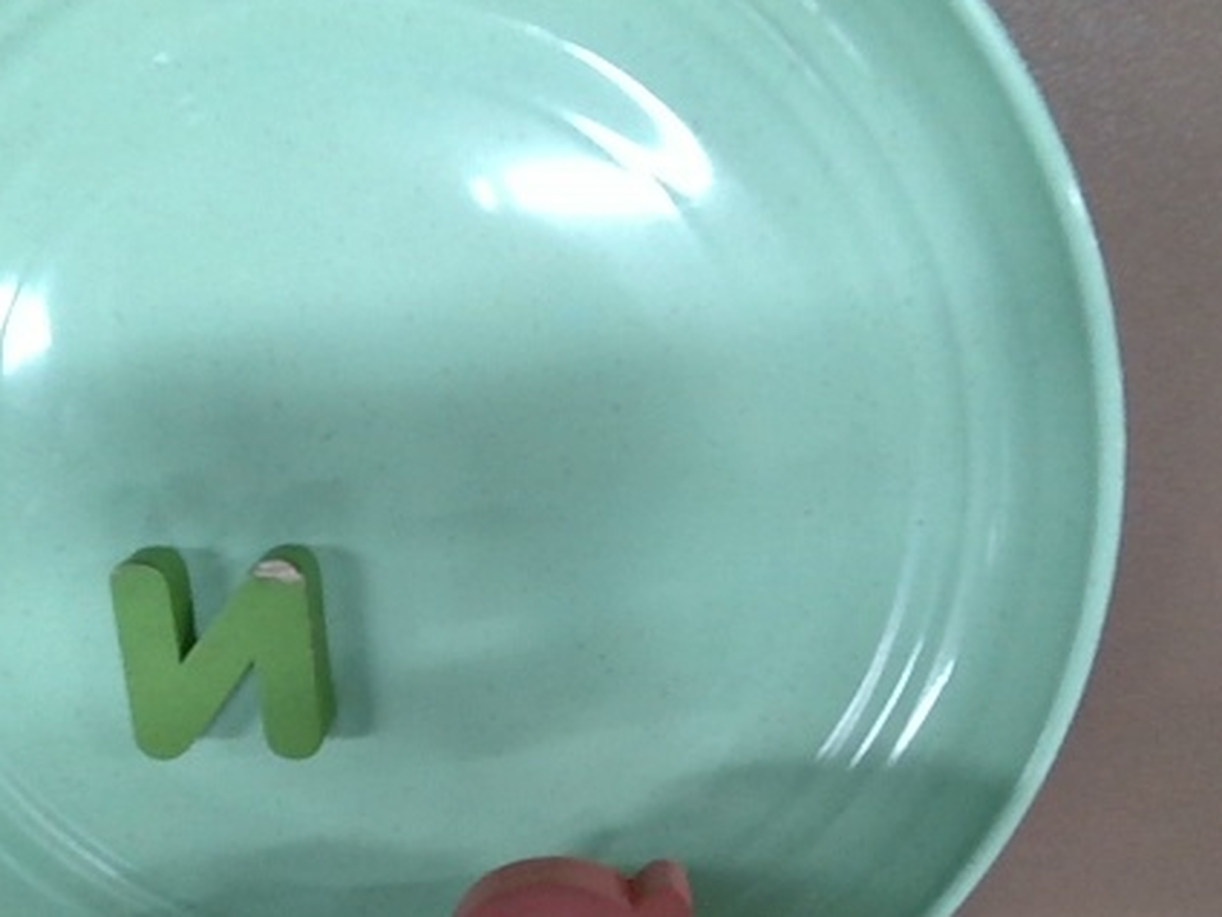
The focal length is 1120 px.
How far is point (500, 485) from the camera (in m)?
0.164
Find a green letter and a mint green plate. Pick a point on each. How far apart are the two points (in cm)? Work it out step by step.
Green letter: pixel (269, 627), depth ≈ 16.2 cm
Mint green plate: pixel (583, 263), depth ≈ 15.5 cm
Difference in the image plane ≈ 6.8 cm
Depth difference = 16.2 - 15.5 = 0.7 cm
Distance = sqrt(difference in the image plane^2 + depth difference^2) = sqrt(6.8^2 + 0.7^2) = 6.8 cm
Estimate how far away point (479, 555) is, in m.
0.167
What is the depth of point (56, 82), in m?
0.147
